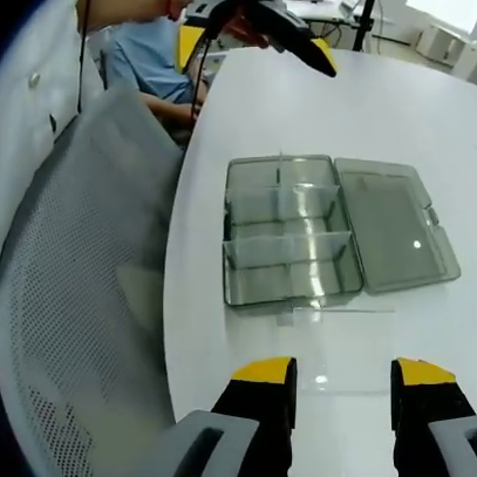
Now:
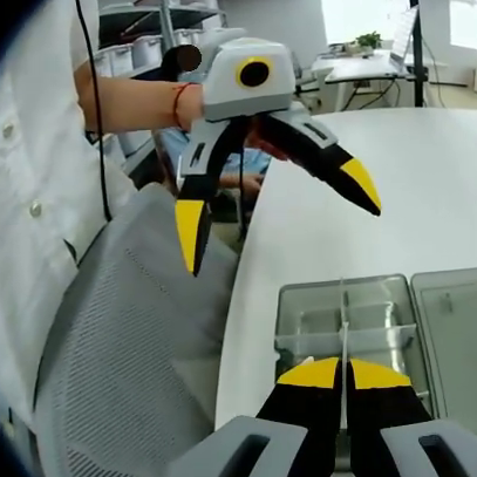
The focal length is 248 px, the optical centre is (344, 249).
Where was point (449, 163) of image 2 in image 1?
[374, 97]
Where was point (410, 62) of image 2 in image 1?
[359, 13]
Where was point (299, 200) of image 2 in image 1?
[239, 111]
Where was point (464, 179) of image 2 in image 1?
[385, 110]
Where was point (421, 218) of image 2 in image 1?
[344, 131]
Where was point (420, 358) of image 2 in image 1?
[342, 216]
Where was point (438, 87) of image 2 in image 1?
[380, 40]
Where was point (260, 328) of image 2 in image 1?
[205, 205]
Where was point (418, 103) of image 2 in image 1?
[356, 48]
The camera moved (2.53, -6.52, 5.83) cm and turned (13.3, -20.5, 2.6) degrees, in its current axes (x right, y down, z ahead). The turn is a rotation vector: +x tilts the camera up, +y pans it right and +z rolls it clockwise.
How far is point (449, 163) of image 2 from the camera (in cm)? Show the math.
Same point in image 1: (374, 97)
Lens distortion: too large to triangulate
Depth by eye ≈ 42.0 cm
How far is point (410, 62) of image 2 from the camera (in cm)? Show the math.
Same point in image 1: (359, 13)
Lens distortion: too large to triangulate
Depth by eye ≈ 73.3 cm
